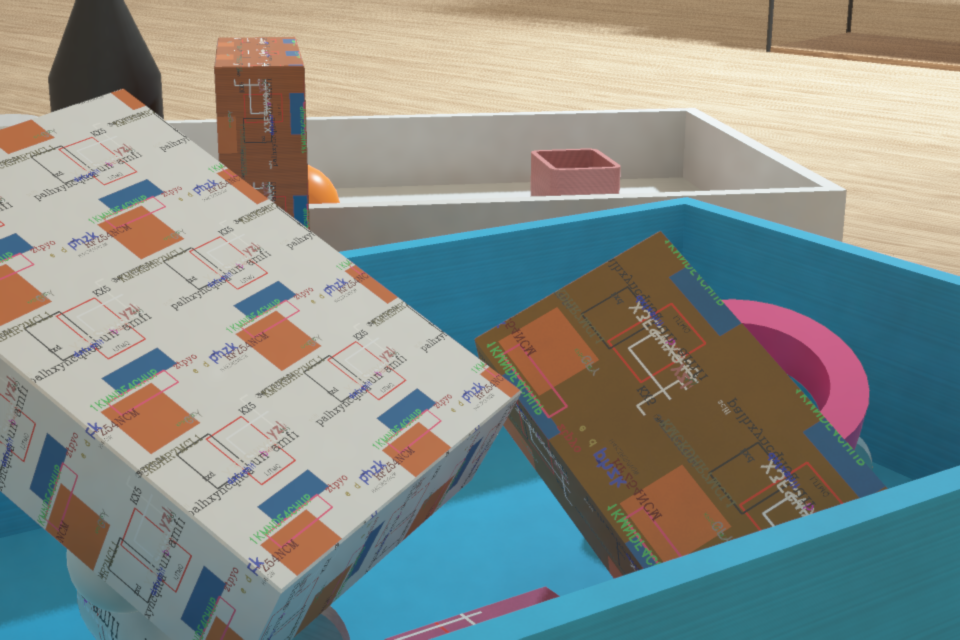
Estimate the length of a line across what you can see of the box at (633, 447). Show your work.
Actual size ≈ 10.7 cm
Edge pixels: (559, 501), (766, 351)
Size in the image = √((766 − 559)² + (501 − 351)²) = 256 px
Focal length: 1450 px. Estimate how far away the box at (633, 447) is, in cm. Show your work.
Distance from the camera = focal length × actual size ÷ size in the image = 1450 × 10.7 ÷ 256 = 60.6 cm
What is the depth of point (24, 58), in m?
2.44
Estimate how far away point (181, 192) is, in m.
0.58
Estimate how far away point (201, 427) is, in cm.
48.9
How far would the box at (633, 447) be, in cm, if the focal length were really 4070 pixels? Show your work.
Distance from the camera = focal length × actual size ÷ size in the image = 4070 × 10.7 ÷ 256 = 170.1 cm
